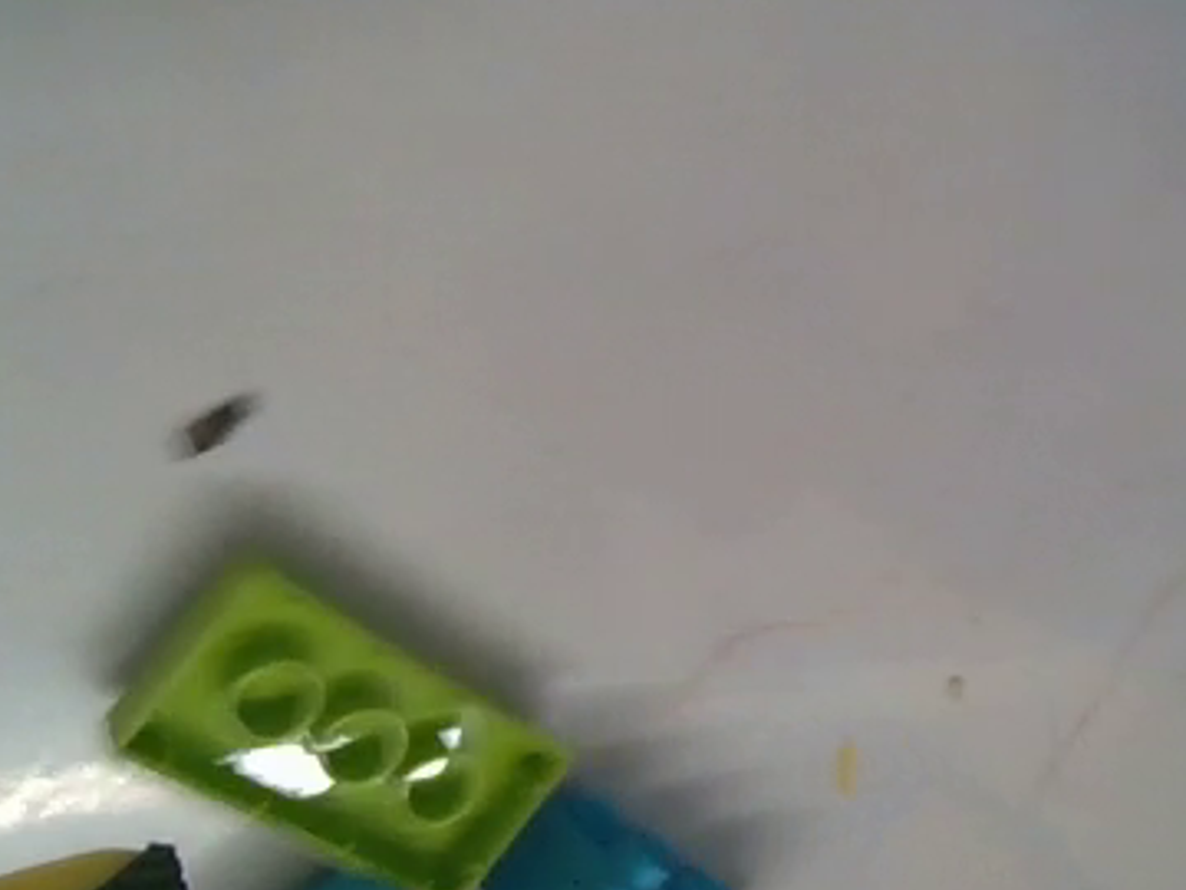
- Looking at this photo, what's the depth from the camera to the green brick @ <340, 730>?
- 0.19 metres
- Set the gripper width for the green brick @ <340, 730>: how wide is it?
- 0.03 metres
